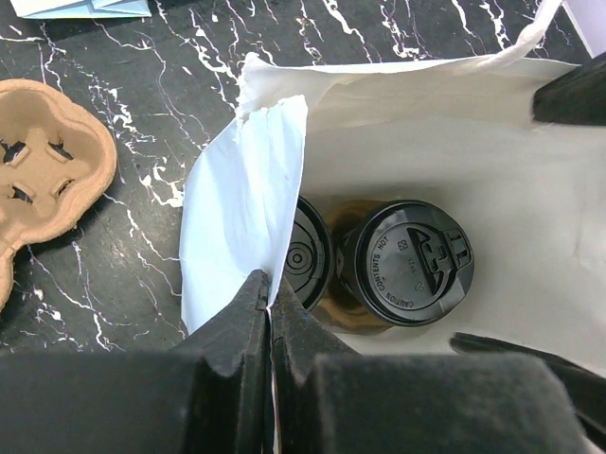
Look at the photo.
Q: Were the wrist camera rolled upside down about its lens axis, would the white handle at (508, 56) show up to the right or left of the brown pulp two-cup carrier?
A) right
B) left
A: B
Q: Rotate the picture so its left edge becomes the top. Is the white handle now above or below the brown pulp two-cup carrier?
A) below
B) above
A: A
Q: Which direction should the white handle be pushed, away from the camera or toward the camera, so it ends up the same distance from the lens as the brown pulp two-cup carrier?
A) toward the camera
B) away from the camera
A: B
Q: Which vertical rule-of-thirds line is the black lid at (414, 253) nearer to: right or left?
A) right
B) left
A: A
